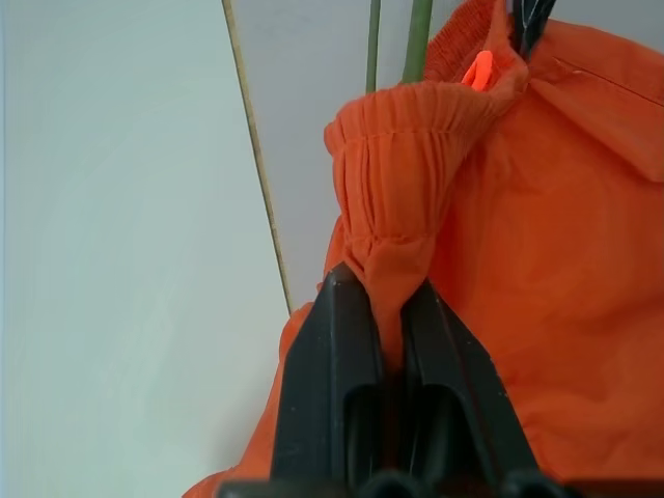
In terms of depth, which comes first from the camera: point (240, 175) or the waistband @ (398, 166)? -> waistband @ (398, 166)
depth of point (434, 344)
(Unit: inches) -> 2.6
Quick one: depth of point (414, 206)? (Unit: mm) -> 69
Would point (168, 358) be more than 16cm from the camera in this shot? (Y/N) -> Y
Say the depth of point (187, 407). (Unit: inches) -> 12.8
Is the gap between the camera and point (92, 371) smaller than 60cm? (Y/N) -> Y
